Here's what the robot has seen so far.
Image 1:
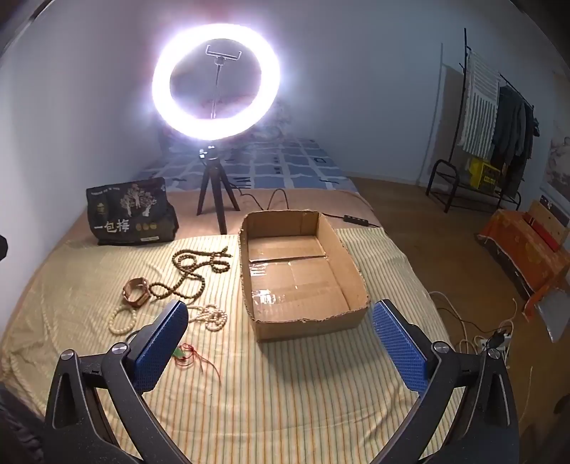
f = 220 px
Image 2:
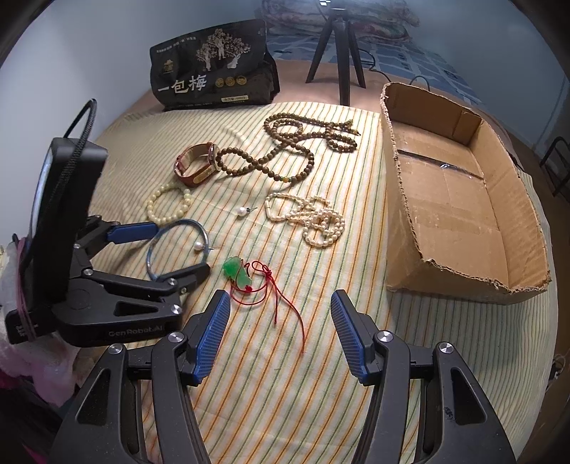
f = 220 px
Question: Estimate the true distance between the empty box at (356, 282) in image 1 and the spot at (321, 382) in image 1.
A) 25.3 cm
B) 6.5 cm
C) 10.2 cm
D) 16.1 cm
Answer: D

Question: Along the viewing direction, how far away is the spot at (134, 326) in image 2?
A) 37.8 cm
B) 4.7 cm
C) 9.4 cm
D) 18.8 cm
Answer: C

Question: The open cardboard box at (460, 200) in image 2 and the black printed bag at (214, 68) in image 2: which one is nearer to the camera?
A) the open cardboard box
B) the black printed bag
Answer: A

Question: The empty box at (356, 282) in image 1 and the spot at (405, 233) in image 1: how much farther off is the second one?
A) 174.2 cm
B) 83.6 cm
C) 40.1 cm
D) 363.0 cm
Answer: B

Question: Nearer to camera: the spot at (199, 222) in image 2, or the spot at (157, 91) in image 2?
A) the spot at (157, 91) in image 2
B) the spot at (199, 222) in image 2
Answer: B

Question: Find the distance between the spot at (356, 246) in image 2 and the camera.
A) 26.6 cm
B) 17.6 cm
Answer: B

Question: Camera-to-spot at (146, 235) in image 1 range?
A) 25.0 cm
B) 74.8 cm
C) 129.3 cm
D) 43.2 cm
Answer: D

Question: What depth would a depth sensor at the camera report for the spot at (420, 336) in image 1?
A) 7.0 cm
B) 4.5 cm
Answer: A

